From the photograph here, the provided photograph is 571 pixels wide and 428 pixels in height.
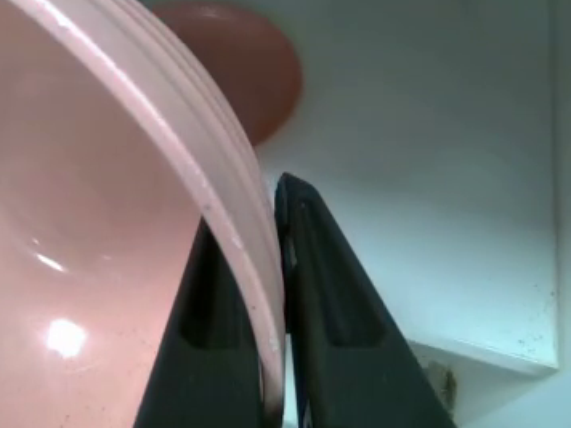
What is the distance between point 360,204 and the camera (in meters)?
0.312

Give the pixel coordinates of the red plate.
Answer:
(254, 60)

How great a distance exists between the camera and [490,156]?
0.333 m

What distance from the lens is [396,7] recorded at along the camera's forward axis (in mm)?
406

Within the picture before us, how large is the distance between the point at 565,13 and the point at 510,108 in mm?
115

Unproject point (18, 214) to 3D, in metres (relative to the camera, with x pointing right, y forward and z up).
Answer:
(-0.080, 0.151, 0.000)

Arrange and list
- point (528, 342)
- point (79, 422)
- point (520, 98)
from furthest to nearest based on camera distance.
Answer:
point (520, 98) > point (528, 342) > point (79, 422)

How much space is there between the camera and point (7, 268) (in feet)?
0.503

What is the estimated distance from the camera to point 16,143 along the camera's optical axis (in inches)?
5.53

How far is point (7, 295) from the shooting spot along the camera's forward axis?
153 mm

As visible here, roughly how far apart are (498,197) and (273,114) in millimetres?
141

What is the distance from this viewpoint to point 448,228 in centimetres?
30.6

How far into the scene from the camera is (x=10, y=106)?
0.441 feet

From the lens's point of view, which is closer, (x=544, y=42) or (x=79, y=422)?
(x=79, y=422)

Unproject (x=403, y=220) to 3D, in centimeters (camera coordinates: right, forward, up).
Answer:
(6.6, 30.7, -0.4)

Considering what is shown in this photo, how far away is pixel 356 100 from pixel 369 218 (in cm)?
9.1

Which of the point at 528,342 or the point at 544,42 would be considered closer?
the point at 528,342

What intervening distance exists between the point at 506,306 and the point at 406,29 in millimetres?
214
